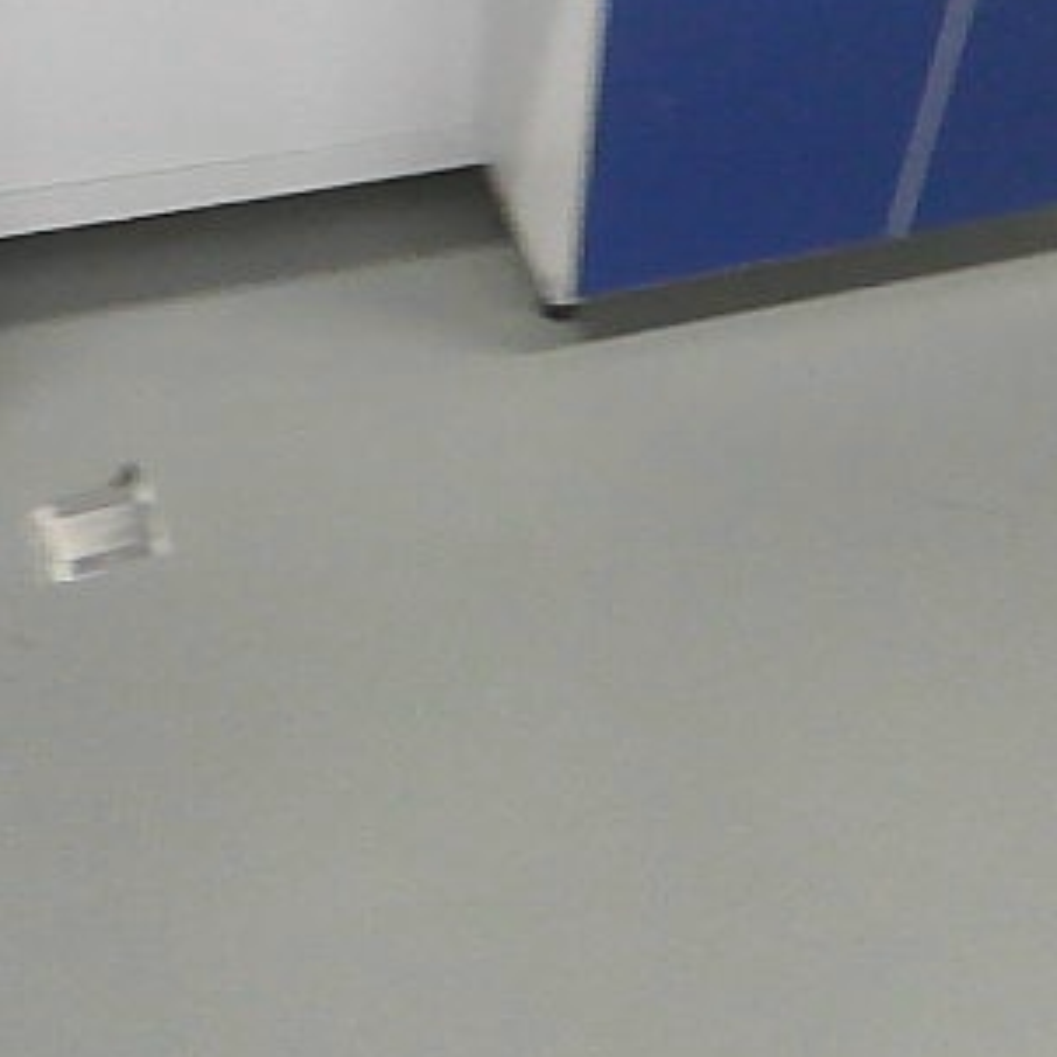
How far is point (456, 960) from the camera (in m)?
1.461
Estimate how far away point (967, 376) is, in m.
1.941
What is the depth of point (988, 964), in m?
1.468
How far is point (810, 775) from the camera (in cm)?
157.8
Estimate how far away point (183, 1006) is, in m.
1.431
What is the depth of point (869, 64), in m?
1.767
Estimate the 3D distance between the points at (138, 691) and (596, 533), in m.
0.496
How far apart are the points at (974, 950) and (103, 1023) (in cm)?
74.2
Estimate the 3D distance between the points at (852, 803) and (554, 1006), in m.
0.344
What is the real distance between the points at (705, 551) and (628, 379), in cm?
27.4
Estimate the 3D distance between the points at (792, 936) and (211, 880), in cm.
50.6
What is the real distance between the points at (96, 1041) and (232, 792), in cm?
26.7
